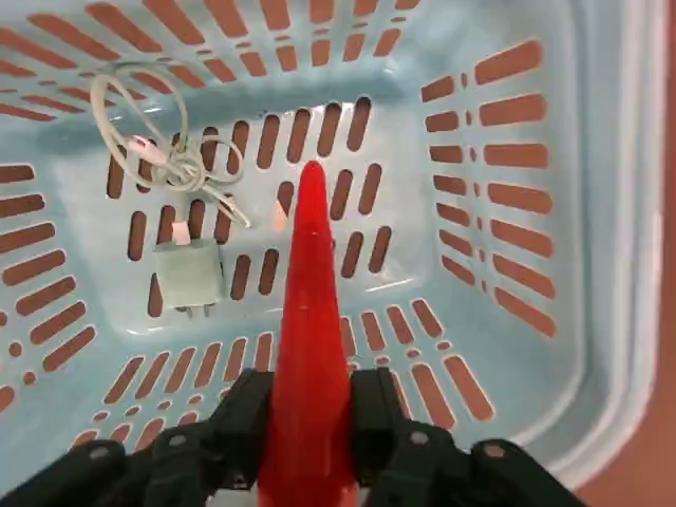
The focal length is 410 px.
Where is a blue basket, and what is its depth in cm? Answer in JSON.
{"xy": [592, 264], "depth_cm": 15.2}
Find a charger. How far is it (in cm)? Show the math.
Position in the image: (190, 277)
Endpoints: (157, 278), (221, 271)
Span in pixels = sqrt((221 - 157)**2 + (278 - 271)**2) = 64 px
Physical span ~ 4.4 cm
Depth = focal length * physical span / span in pixels = 410 * 4.4 / 64 = 28.2 cm
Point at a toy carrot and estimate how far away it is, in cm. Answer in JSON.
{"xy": [310, 327], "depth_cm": 13.7}
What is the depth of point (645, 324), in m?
0.148
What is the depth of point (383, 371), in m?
0.136
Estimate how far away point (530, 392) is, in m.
0.187
